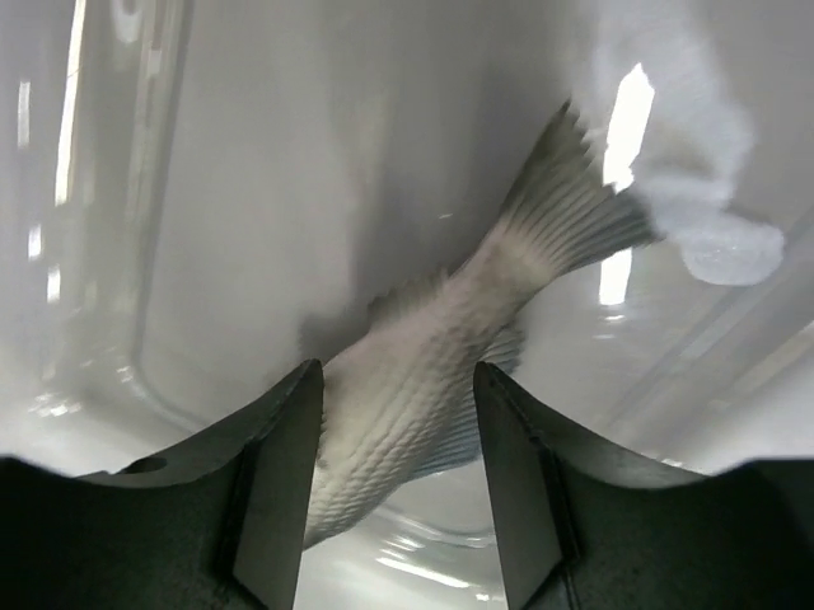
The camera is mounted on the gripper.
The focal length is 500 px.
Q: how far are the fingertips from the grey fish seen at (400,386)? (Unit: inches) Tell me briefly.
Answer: Right now, the grey fish seen at (400,386) is 0.3 inches from the gripper tips.
